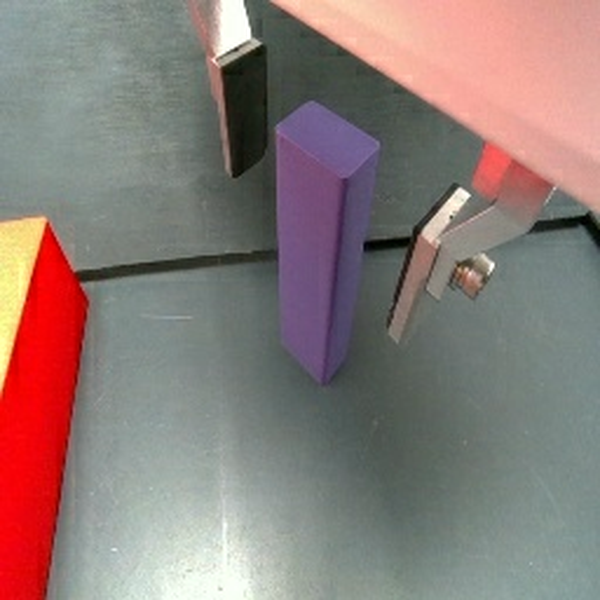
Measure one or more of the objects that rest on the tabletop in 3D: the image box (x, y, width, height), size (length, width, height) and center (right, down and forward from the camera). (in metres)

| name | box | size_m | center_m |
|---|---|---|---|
| purple rectangular block | [277, 101, 103, 283] | [0.033, 0.021, 0.100] | [0.009, -0.008, 0.163] |

